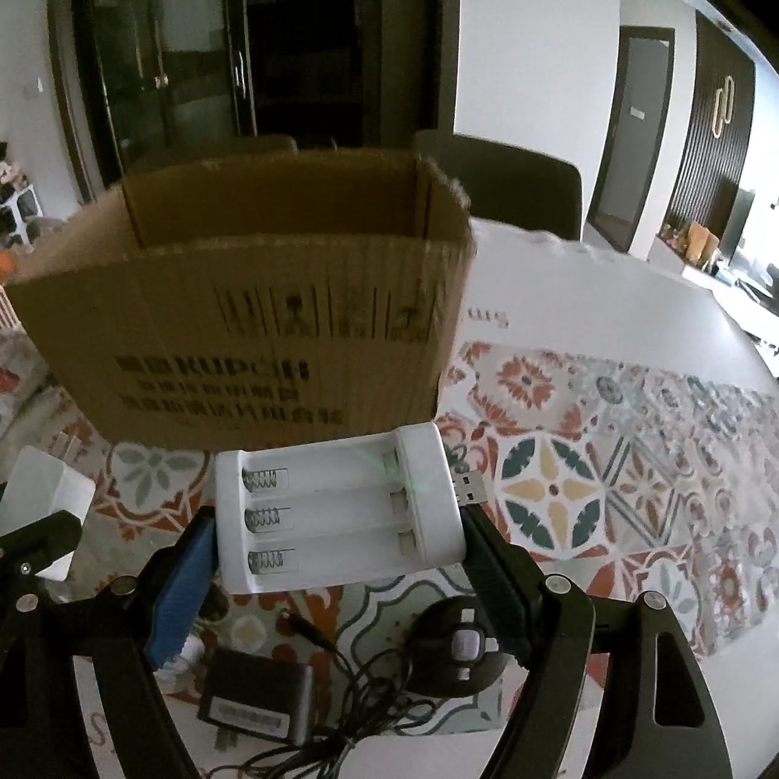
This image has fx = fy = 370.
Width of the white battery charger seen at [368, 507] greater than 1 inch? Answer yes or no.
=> yes
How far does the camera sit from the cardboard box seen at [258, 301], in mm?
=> about 130 millimeters
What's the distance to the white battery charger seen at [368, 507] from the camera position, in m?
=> about 0.108 meters
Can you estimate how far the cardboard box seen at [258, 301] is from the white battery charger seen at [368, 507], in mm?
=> about 82 millimeters
